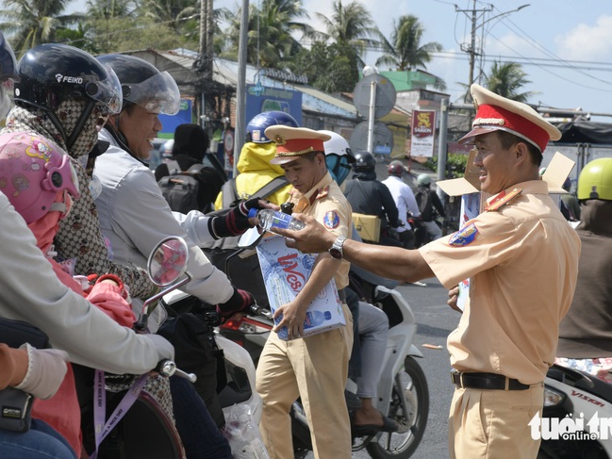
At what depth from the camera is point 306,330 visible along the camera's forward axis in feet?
13.6

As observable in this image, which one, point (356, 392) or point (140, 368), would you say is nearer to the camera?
point (140, 368)

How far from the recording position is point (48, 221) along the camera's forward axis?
2315mm

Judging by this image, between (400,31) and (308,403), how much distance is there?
200 feet

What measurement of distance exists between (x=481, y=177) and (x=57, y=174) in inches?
67.4

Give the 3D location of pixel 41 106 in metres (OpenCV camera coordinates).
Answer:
(-0.92, -0.43, 2.87)

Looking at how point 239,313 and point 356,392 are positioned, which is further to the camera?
point 356,392

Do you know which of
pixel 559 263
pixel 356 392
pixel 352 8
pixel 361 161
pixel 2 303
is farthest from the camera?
pixel 352 8

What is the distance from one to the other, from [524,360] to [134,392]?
1456mm

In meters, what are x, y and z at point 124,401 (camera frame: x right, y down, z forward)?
(-0.53, 0.51, 2.44)

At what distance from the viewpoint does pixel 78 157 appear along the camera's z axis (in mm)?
2972

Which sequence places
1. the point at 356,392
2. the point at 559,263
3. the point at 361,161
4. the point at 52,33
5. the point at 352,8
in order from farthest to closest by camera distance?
the point at 352,8 → the point at 52,33 → the point at 361,161 → the point at 356,392 → the point at 559,263

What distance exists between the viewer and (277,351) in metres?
4.39

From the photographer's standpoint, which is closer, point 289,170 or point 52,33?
point 289,170

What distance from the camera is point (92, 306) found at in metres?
2.16

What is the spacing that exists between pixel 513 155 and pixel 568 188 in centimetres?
1156

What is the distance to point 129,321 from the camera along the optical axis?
235cm

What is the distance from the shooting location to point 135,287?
2.90 m

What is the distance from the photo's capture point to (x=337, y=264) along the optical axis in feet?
13.5

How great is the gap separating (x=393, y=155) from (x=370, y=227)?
3252 cm

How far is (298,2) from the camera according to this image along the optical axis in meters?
53.0

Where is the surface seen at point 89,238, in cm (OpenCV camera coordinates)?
(-72, 3, 275)

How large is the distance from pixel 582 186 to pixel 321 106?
113 feet
